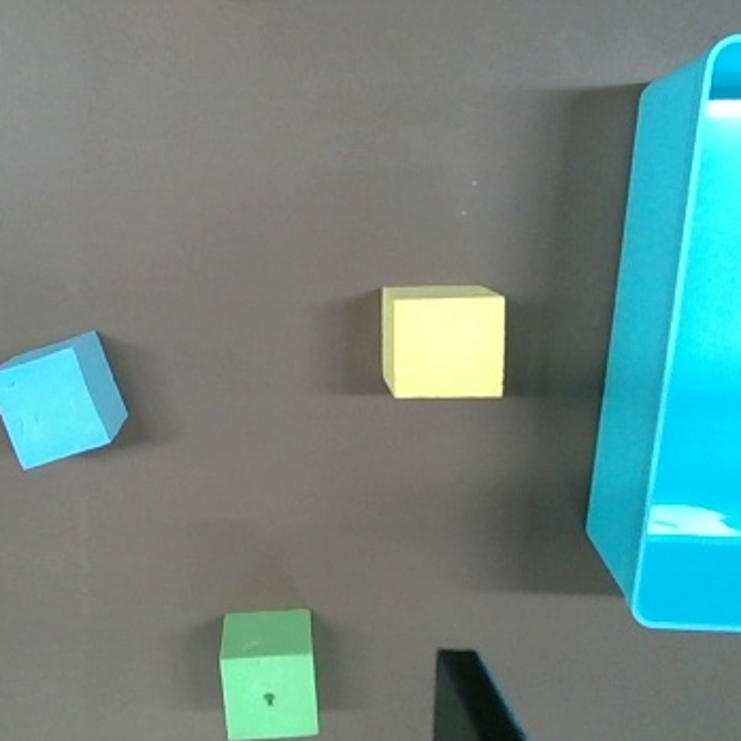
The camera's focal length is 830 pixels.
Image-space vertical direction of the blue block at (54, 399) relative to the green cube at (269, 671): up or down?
up
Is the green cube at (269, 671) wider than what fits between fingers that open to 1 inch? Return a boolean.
True
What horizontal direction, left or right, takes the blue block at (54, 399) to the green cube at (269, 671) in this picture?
right
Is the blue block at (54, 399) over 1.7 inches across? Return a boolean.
True
